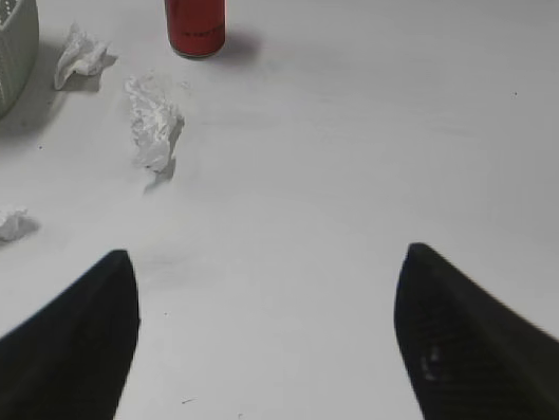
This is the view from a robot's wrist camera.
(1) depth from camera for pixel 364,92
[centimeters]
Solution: 46.4 cm
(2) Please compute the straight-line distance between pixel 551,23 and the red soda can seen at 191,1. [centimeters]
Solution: 37.7 cm
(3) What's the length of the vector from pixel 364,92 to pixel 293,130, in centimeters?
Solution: 8.3 cm
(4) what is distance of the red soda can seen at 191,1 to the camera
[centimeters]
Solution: 42.9 cm
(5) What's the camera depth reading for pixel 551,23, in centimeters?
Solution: 54.1 cm
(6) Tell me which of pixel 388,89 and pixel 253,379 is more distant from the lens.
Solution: pixel 388,89
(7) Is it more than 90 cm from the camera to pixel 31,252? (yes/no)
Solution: no
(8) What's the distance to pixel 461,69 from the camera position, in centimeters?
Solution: 49.0 cm
